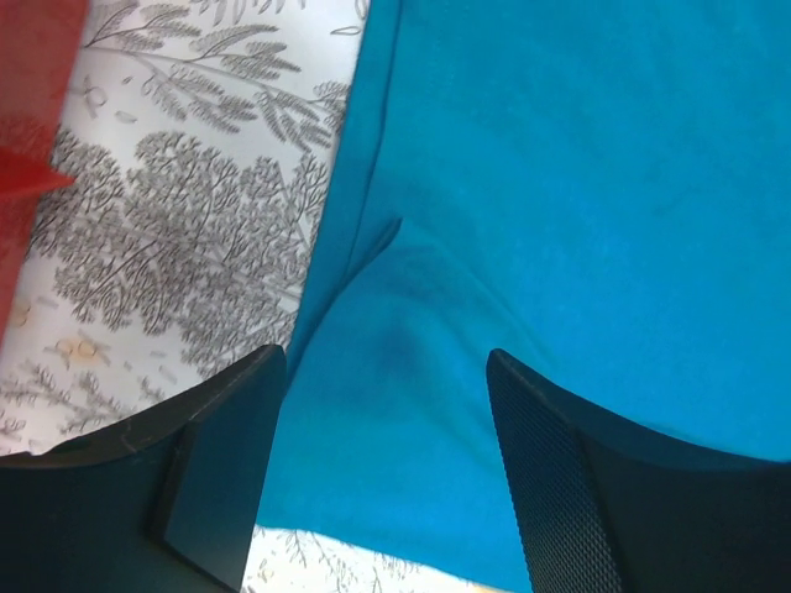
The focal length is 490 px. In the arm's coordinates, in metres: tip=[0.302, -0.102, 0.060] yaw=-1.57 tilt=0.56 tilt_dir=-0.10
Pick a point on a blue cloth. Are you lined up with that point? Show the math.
Blue cloth: pixel (591, 153)
Spot straight below the gripper: (375, 311)
Gap right in the picture ~ 0.078 m
Gap up in the picture ~ 0.060 m
Picture right, in the arm's axes = (cos(yaw), sin(yaw)) = (cos(-1.57), sin(-1.57)) = (0.001, -1.000)
Picture up, in the arm's axes = (-sin(yaw), cos(yaw)) = (1.000, 0.001)
Move = gap right * picture right + gap up * picture up = 0.078 * (0.001, -1.000) + 0.060 * (1.000, 0.001) = (0.060, -0.078) m
New position = tip + move = (0.302, -0.102) + (0.060, -0.078) = (0.362, -0.180) m
Distance to move = sqrt(0.060**2 + (-0.078)**2) = 0.098 m
Lined up (within 0.02 m)? 0.098 >= 0.02, so no
